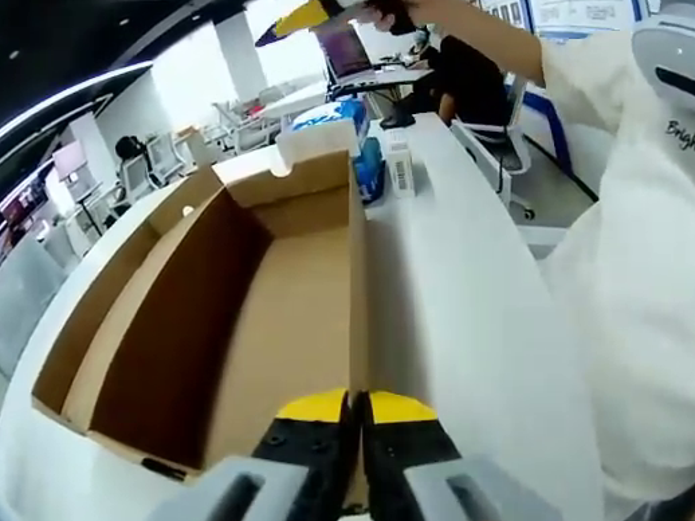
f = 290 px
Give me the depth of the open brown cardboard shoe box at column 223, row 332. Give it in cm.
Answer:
About 23.9 cm.
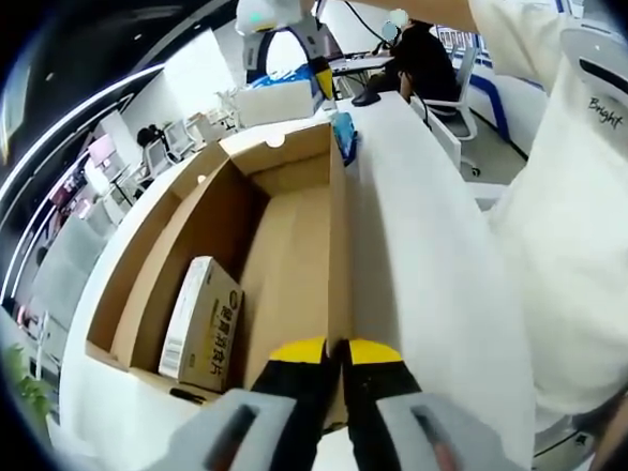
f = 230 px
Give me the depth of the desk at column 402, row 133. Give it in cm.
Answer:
About 38.0 cm.
